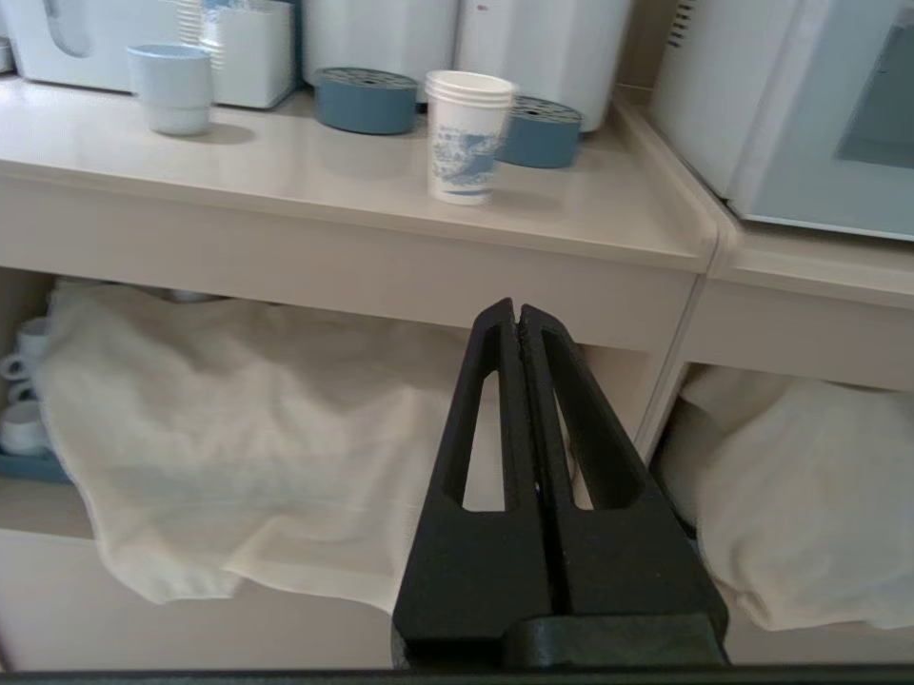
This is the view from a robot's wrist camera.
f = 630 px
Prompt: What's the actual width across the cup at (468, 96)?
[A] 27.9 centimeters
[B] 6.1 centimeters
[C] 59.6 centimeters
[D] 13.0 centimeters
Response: B

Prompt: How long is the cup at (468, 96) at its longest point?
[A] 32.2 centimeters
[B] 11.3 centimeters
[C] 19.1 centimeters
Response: B

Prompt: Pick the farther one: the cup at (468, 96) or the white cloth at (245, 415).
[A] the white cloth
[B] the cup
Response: A

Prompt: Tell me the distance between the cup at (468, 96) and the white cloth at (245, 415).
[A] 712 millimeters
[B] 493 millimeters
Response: B

